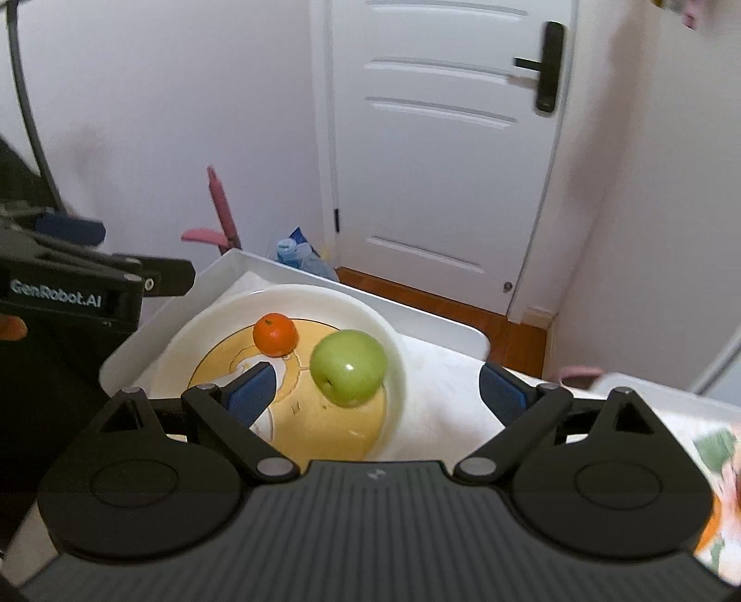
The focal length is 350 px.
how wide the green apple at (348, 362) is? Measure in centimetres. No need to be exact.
Roughly 5 cm
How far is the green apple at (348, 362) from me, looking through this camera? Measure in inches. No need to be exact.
Roughly 9 in
